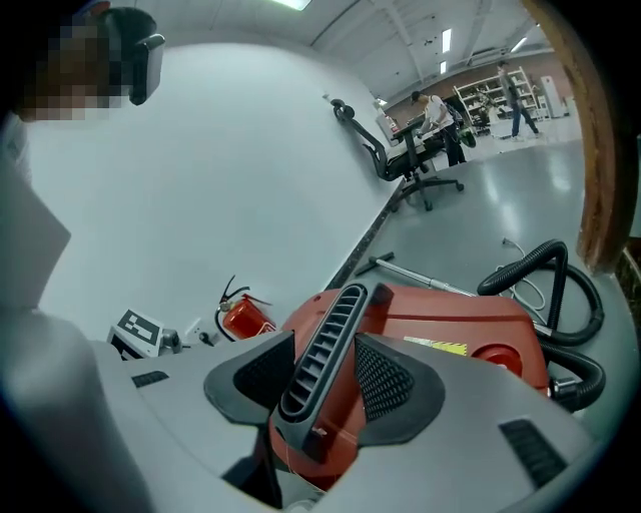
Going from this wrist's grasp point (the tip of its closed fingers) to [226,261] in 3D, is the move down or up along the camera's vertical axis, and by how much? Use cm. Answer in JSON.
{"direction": "up", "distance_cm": 4.0}

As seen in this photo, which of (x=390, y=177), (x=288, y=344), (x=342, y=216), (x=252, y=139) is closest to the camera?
(x=288, y=344)

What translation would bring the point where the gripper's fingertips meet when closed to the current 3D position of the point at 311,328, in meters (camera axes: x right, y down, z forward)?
(-0.004, 0.020, 0.042)

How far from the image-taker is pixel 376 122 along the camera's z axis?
1651mm

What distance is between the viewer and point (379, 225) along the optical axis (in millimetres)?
1256

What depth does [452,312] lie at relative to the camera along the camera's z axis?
0.095 m

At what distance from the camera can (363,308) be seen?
11.0cm

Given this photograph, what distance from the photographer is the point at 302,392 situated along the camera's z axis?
83 mm

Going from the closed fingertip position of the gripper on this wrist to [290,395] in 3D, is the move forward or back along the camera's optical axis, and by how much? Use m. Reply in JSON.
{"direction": "back", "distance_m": 0.024}

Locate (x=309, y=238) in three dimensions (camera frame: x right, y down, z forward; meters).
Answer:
(-0.069, -0.101, 0.800)

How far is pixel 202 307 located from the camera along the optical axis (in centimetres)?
46.3

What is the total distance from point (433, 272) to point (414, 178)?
3.436 feet

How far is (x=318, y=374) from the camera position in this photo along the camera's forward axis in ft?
0.285

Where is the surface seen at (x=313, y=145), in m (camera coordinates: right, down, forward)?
(-0.059, -0.751, 0.877)

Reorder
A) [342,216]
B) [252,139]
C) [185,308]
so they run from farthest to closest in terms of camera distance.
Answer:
[342,216]
[252,139]
[185,308]

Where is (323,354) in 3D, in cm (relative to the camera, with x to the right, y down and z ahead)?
(0.0, 6.9, 9.8)

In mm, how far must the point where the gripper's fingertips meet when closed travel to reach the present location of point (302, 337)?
51

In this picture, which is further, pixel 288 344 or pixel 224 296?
pixel 224 296

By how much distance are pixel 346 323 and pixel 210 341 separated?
62.7cm

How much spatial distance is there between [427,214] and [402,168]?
41.2 cm

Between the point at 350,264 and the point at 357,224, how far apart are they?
12.13 inches

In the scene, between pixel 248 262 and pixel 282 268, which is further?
pixel 282 268

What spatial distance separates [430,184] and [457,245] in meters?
0.837

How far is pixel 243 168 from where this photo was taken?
594mm

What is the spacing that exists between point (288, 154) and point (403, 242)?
88.4 cm

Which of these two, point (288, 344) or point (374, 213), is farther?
point (374, 213)

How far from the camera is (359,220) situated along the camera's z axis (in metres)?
1.097
